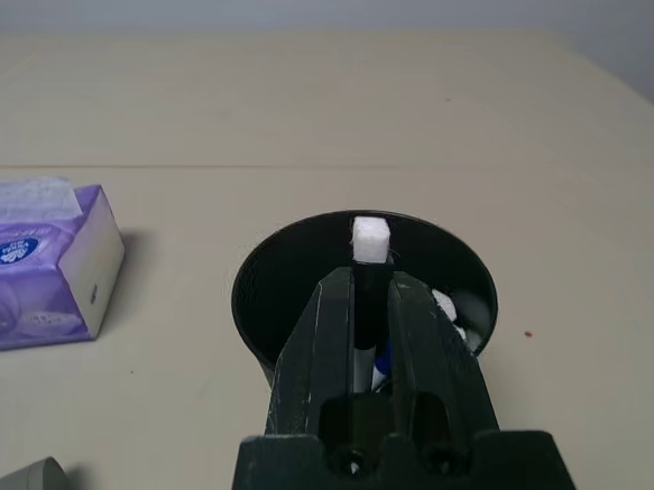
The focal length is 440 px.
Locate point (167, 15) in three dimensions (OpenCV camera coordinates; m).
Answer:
(-0.367, -0.530, 1.011)

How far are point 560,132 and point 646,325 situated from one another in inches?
11.14

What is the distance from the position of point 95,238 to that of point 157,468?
0.504 feet

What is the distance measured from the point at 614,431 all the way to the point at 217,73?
669 mm

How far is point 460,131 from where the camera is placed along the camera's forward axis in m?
0.50

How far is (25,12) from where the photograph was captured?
1038 millimetres

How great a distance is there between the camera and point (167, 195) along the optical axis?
1.339ft

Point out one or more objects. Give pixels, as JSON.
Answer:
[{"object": "thin black white-tipped pen", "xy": [369, 240]}]

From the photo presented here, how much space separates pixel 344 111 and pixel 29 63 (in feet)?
2.02

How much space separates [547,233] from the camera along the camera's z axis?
1.137 ft

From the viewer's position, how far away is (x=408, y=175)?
0.42 meters

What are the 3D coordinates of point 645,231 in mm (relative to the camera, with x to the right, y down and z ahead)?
(250, -11, 346)

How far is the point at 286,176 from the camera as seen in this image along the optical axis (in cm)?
42.7

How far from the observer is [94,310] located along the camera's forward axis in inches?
10.91

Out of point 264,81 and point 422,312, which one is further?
point 264,81

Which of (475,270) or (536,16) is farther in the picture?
(536,16)

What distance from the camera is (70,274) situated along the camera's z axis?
0.25 m

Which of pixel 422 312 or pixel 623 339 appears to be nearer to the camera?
pixel 422 312
